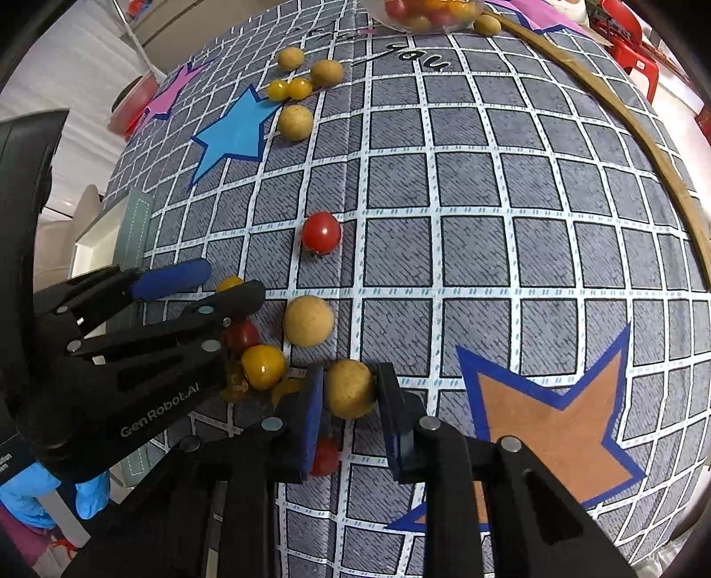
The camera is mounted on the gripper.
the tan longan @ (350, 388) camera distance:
11cm
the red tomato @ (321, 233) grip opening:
2cm
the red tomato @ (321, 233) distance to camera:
13cm
